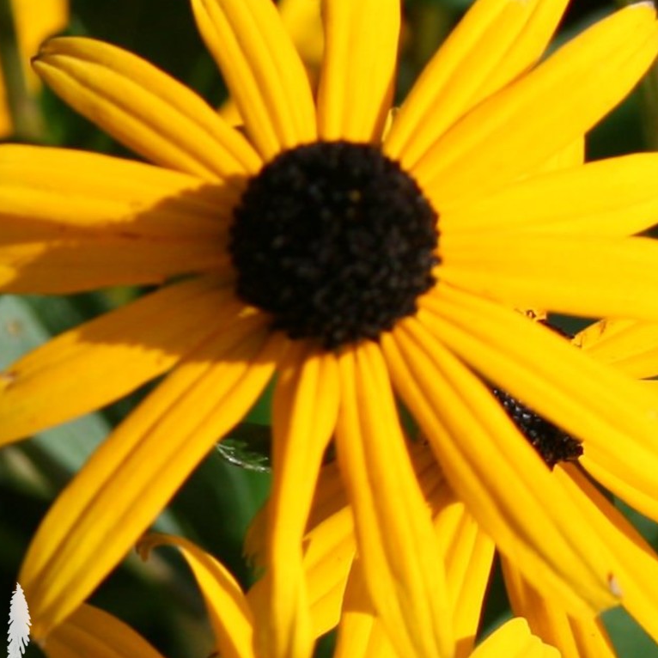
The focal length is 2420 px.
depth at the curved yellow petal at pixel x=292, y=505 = 18cm
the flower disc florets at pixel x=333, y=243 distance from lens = 19cm
